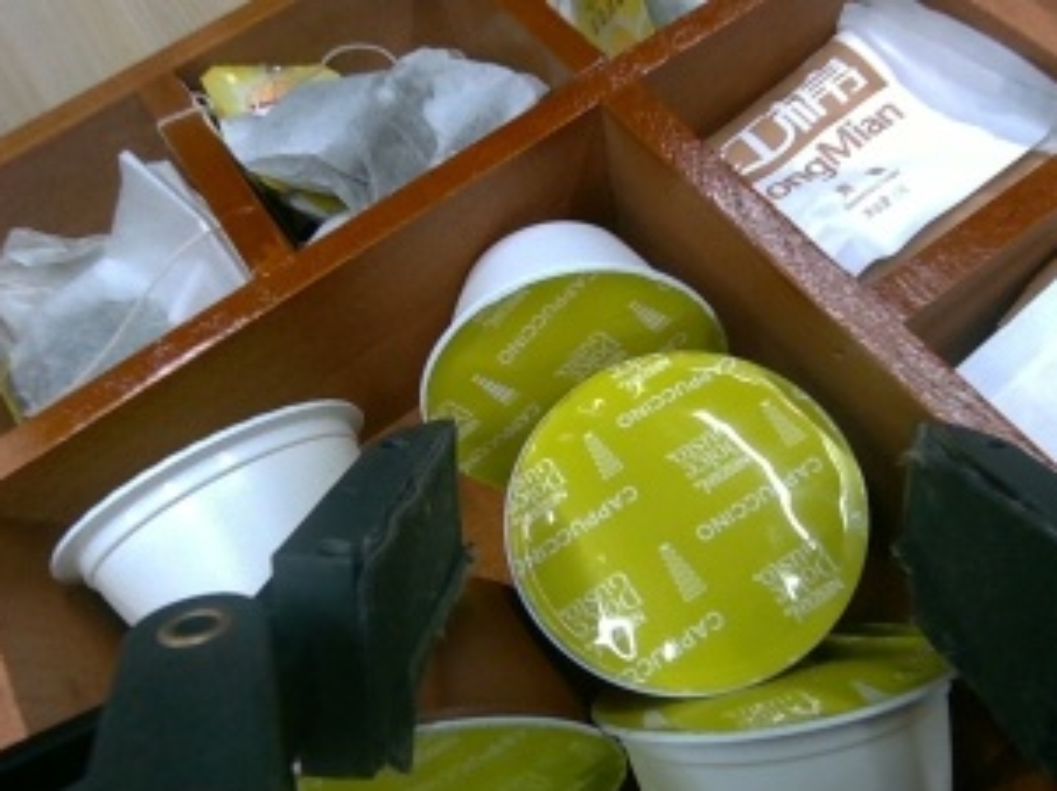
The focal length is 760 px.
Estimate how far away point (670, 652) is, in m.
0.100
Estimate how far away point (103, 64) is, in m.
0.223
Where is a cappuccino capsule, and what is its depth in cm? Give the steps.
Pixel: (684, 519)
Endpoints: (505, 523), (866, 523)
Span in the image = 866 − 505 = 361 px
True span ≈ 5.2 cm
Distance = focal length × true span ÷ span in the image = 760 × 5.2 ÷ 361 = 10.9 cm
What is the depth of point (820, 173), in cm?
13.9
